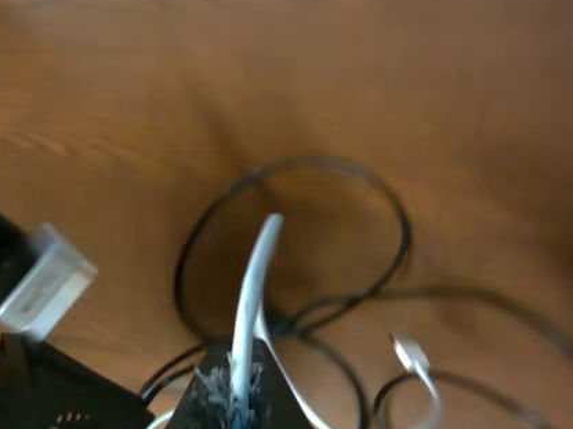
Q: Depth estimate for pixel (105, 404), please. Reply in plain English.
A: Relative to the camera, pixel (105, 404) sits at a depth of 8.2 in.
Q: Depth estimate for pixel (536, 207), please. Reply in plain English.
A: Relative to the camera, pixel (536, 207) sits at a depth of 13.6 in.
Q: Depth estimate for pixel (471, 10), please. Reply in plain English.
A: Relative to the camera, pixel (471, 10) sits at a depth of 16.5 in.
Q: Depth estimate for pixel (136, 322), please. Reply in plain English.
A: Relative to the camera, pixel (136, 322) sits at a depth of 15.7 in.
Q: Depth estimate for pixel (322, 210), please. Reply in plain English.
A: Relative to the camera, pixel (322, 210) sits at a depth of 15.3 in.
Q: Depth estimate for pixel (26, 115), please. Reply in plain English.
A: Relative to the camera, pixel (26, 115) sits at a depth of 21.9 in.
